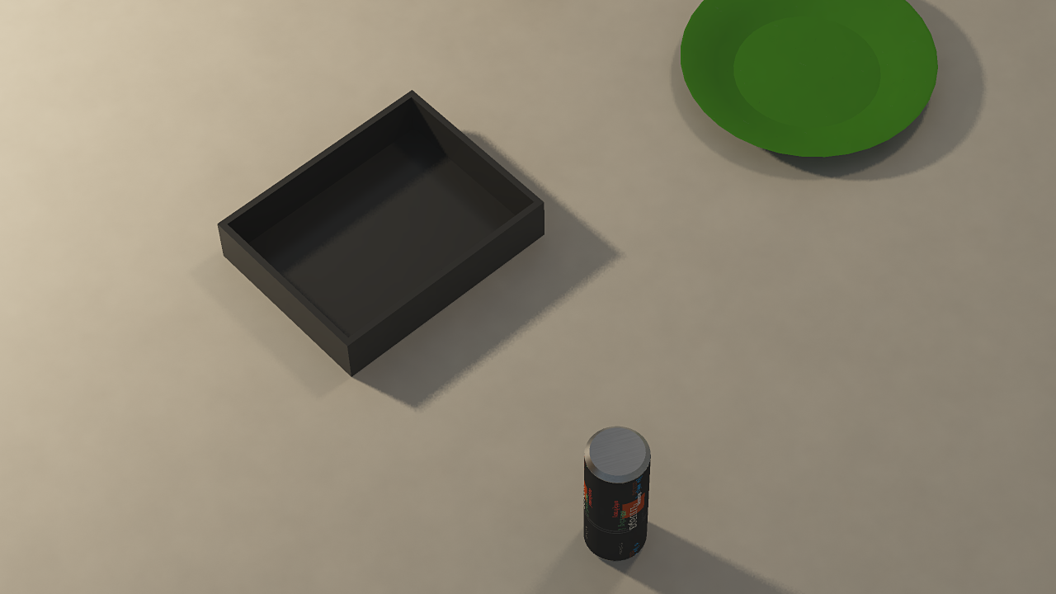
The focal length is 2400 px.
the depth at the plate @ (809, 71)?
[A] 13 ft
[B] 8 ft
B

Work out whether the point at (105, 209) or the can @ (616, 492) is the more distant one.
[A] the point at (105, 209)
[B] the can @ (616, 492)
A

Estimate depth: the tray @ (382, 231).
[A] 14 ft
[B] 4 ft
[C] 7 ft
C

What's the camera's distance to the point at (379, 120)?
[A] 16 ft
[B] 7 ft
B

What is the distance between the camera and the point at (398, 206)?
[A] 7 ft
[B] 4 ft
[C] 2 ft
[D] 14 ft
A

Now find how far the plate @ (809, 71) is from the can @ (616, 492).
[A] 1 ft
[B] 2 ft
B

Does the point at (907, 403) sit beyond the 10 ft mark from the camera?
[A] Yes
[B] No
B

